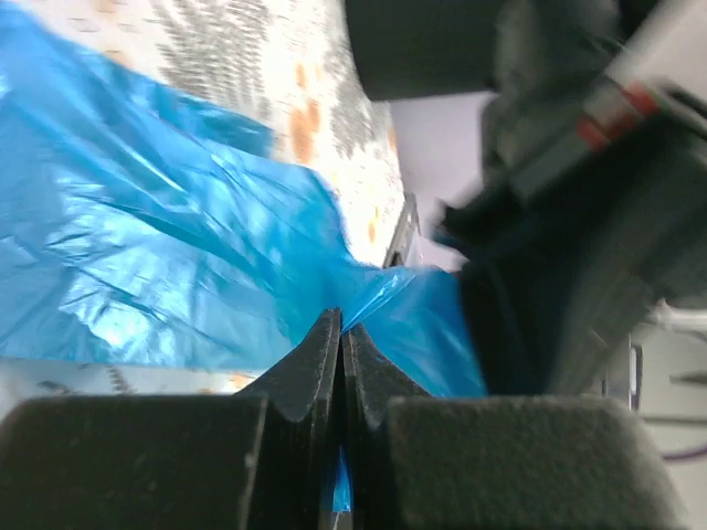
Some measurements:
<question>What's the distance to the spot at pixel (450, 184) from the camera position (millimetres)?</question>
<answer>827 millimetres</answer>
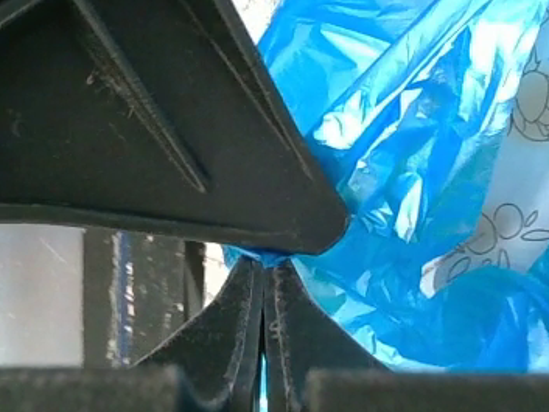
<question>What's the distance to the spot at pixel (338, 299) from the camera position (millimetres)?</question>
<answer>159 millimetres</answer>
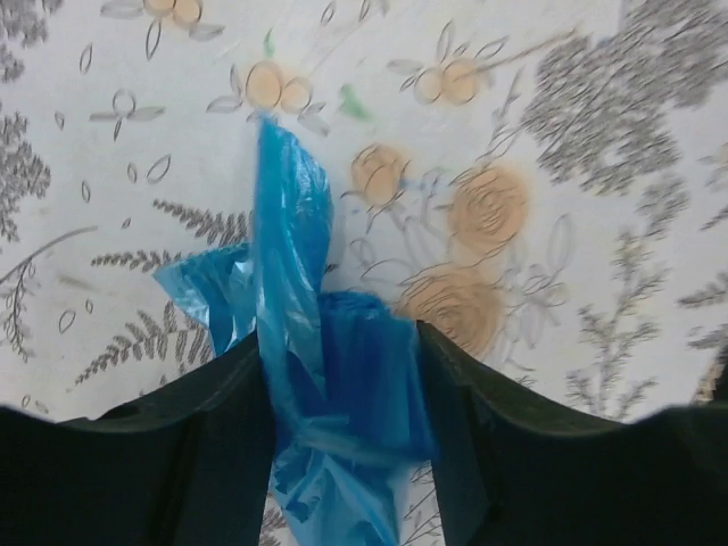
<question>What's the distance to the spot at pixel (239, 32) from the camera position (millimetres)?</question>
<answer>130 millimetres</answer>
